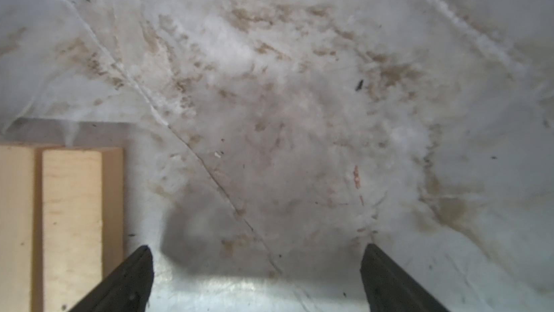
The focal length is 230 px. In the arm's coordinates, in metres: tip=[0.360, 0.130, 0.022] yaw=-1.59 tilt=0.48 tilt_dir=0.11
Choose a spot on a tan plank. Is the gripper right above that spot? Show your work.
Tan plank: pixel (81, 174)
Going straight down, the gripper lands at: (256, 248)
Offset right in the image ≈ -0.068 m
Offset up in the image ≈ 0.034 m
Image right, in the arm's axes = (cos(yaw), sin(yaw)) = (cos(-1.59), sin(-1.59)) = (-0.019, -1.000)
Image up, in the arm's axes = (-sin(yaw), cos(yaw)) = (1.000, -0.019)
Move = offset right · image right + offset up · image up = -0.068 · (-0.019, -1.000) + 0.034 · (1.000, -0.019) = (0.035, 0.067) m
Target = tip + move = (0.360, 0.130) + (0.035, 0.067) = (0.395, 0.197) m
Distance to move = √(0.035² + 0.067²) = 0.076 m
Lined up (within 0.02 m)? 0.076 ≥ 0.02, so no
